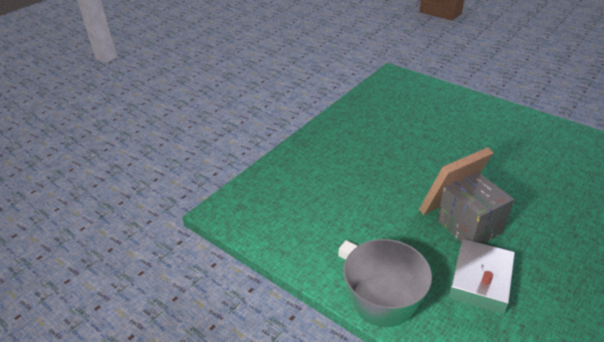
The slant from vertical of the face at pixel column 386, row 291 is 90 deg.
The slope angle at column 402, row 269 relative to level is 76 deg.
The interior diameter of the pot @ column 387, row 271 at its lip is 14 centimetres.
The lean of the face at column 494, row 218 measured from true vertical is 0 deg.
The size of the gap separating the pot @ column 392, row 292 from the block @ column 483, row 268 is 5 centimetres.
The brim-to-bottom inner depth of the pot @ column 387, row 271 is 7 centimetres.
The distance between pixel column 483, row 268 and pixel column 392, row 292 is 16 centimetres.
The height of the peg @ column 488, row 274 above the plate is 2 centimetres.
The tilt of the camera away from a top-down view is 50 deg.
